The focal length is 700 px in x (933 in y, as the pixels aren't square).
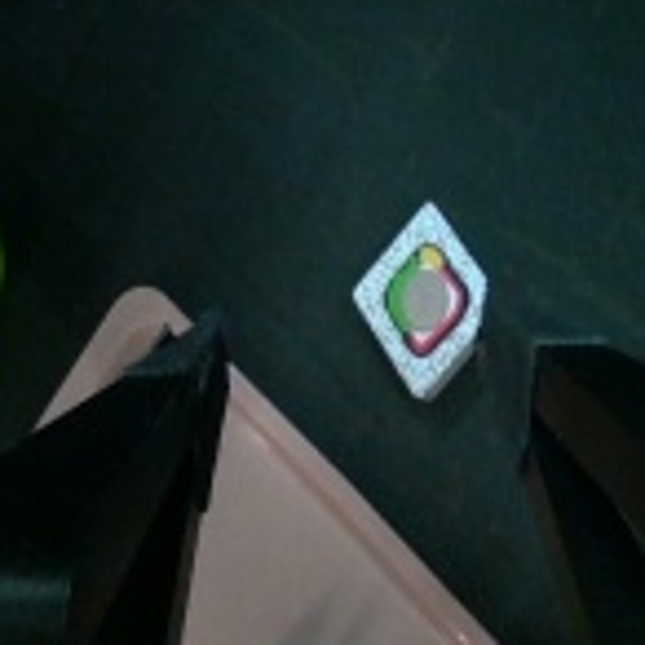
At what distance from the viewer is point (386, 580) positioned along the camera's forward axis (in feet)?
0.815

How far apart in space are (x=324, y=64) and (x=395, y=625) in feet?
0.538

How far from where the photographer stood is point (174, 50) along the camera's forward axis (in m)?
0.304

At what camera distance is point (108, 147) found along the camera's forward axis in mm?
308

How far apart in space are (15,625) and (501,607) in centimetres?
19.5

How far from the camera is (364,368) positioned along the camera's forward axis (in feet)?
0.857

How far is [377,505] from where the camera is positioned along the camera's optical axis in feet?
0.832

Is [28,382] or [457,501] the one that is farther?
[28,382]

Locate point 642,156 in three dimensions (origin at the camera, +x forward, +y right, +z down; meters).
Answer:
(0.242, 0.113, -0.044)

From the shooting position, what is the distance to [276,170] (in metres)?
0.282

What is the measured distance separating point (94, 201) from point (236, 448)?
0.354 feet

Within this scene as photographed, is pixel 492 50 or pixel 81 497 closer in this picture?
pixel 81 497

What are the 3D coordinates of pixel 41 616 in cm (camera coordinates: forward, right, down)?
(7.1, -2.8, 2.2)

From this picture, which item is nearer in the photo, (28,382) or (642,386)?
(642,386)

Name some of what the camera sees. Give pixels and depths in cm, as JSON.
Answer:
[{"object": "matte black table", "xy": [638, 2], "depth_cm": 24.9}]

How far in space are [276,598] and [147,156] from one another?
14.9 cm

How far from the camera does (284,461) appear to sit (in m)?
0.263

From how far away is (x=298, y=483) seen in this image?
26.2 centimetres
